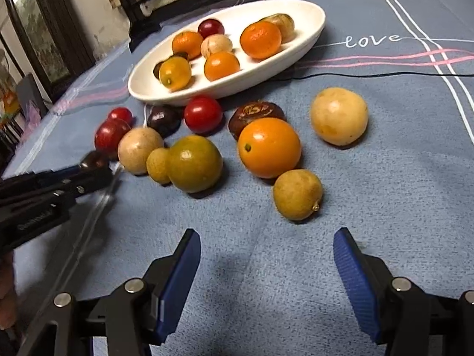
> Estimate the distance between the camera and the blue cloth. A rough figure will do.
About 122 mm.
> What distance is the pale fruit near (339, 117) from the camera at? A rough figure will do.
About 155 mm.
> I'm about to grab the small longan. How wide is it? A rough figure will do.
About 27 mm.
> Compare the depth of the green-yellow citrus and the dark fruit near (93, 157); which is closer to the camera?
The green-yellow citrus.
> Teleop here, how wide is the pale fruit near (339, 117) so I can set the jaws? A rough figure will do.
About 39 mm.
